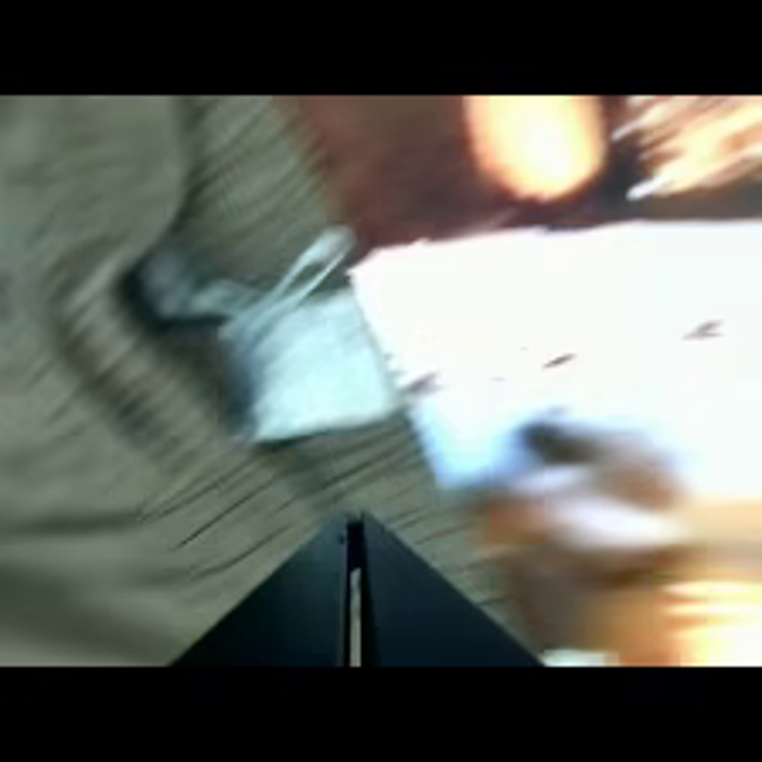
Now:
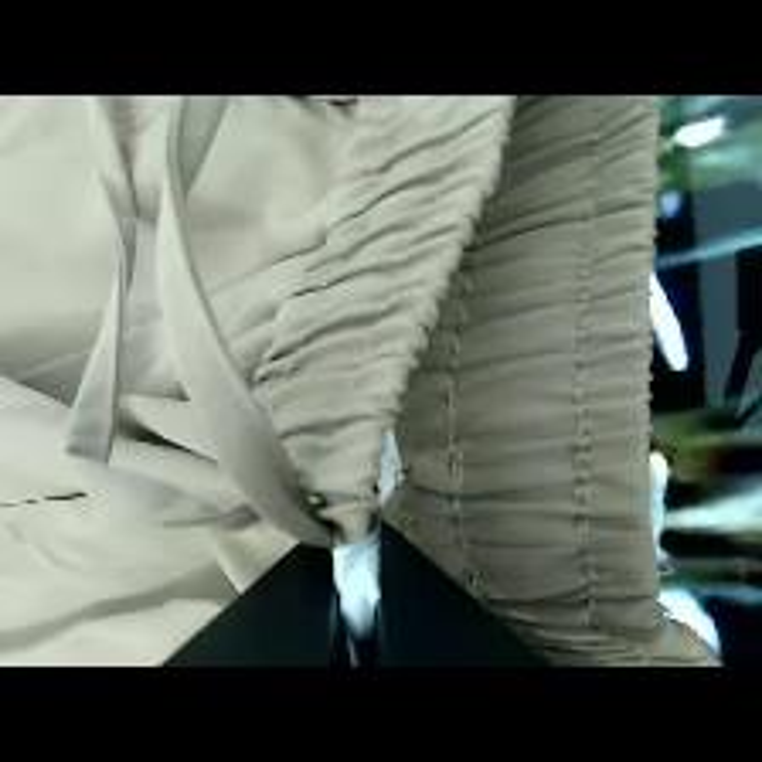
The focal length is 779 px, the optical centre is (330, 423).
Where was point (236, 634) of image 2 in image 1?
on the gripper
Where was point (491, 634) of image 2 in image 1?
on the gripper
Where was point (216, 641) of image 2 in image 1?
on the gripper
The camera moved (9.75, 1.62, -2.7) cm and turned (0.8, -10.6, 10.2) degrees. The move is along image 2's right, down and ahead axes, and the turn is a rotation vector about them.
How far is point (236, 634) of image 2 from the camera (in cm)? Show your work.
Same point in image 1: it moves with the camera, so can't triangulate
Depth ≈ 11.1 cm
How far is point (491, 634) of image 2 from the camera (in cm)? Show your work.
Same point in image 1: it moves with the camera, so can't triangulate
Depth ≈ 11.1 cm
